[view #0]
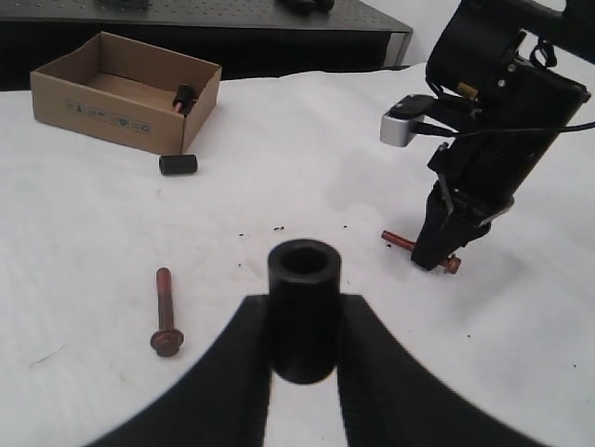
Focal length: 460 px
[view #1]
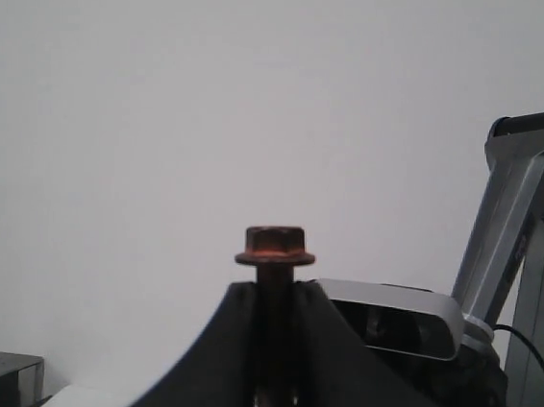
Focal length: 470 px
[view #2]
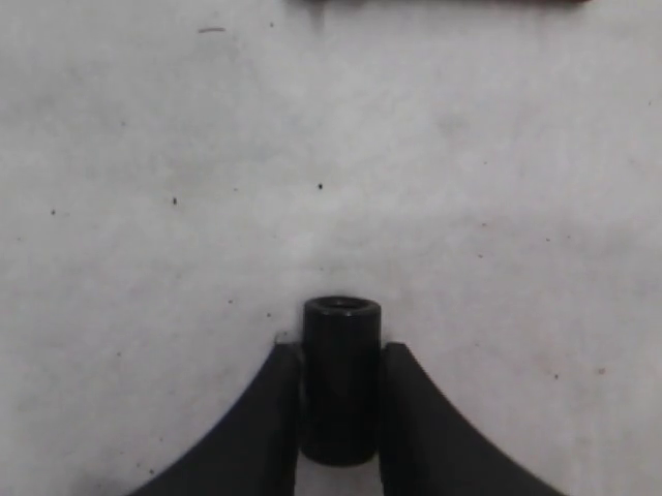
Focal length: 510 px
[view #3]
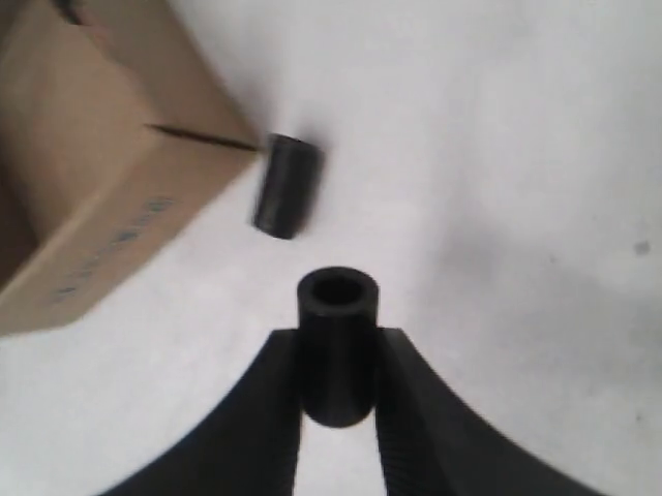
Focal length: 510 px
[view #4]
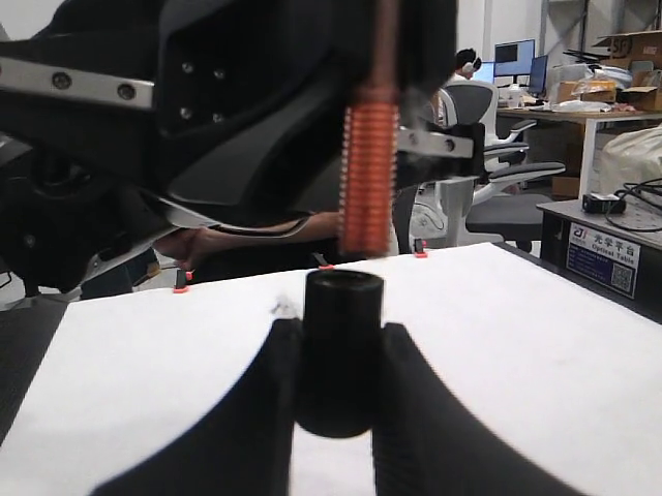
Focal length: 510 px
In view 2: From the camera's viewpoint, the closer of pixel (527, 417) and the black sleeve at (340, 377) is the black sleeve at (340, 377).
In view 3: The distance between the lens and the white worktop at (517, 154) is 15.9 cm.
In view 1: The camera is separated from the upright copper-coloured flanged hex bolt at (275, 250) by 11.0 cm.
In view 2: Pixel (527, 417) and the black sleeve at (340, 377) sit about 5.8 cm from each other.
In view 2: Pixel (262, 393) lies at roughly 8.4 cm from the camera.
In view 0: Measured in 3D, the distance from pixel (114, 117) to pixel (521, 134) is 34.5 cm.
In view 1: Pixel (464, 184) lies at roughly 73.3 cm from the camera.
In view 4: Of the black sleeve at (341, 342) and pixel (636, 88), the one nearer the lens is the black sleeve at (341, 342).
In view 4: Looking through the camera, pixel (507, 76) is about 454.2 cm away.
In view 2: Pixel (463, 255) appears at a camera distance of 12.5 cm.
